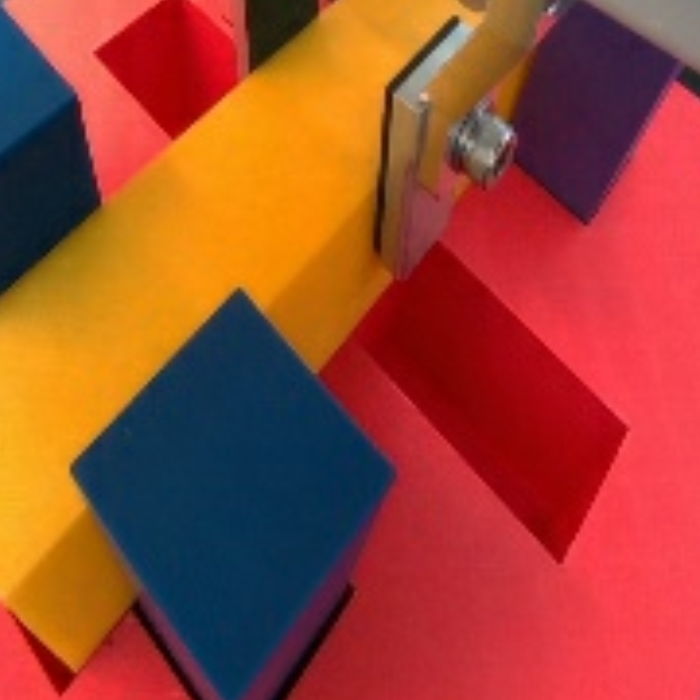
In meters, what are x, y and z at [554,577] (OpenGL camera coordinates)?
(0.044, -0.037, -0.136)

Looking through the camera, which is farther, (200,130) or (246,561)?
(200,130)

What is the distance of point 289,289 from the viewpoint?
11.5 cm

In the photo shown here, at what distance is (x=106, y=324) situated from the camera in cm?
10.5

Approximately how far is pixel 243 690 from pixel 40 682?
0.07m

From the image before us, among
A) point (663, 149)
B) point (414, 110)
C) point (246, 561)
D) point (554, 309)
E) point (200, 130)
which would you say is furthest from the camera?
point (663, 149)

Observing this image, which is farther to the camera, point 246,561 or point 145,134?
point 145,134

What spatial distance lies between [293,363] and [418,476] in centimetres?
6.1

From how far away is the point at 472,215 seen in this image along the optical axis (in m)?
0.17

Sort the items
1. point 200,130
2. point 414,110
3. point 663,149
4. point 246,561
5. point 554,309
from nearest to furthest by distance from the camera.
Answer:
point 246,561, point 414,110, point 200,130, point 554,309, point 663,149

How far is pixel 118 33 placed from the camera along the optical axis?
178 millimetres

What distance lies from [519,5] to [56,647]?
0.365 feet

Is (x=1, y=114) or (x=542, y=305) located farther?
(x=542, y=305)

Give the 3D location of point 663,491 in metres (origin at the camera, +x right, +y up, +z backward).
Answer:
(0.073, -0.025, -0.148)

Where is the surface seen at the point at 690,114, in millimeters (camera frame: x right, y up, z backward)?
(108, 56, -196)

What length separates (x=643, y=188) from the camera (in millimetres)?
182

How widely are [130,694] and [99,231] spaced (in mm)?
67

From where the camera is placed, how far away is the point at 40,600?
0.305 ft

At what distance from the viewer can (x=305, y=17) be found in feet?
0.46

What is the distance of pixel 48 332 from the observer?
10.3 centimetres

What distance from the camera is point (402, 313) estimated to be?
194 millimetres

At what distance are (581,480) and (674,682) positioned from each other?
0.05 meters

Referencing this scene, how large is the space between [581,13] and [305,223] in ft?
0.27
